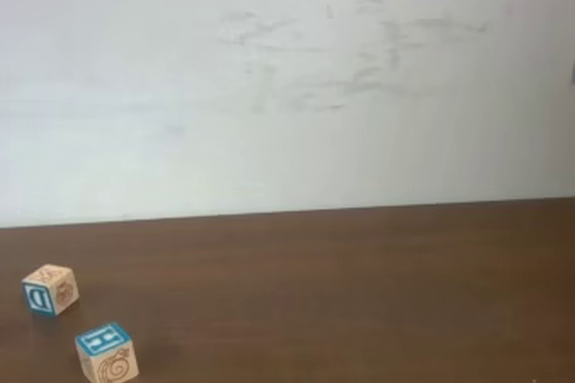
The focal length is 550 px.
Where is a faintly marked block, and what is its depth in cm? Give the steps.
Pixel: (104, 346)
Endpoints: (81, 367), (133, 346)
Apparent size = √((133 - 81)² + (367 - 346)²) = 56 px
Real size ≈ 3.6 cm
Depth = focal length · real size / apparent size = 550 · 3.6 / 56 = 35.4 cm
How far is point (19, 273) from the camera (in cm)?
53.1
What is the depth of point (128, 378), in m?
0.385
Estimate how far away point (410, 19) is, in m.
0.538
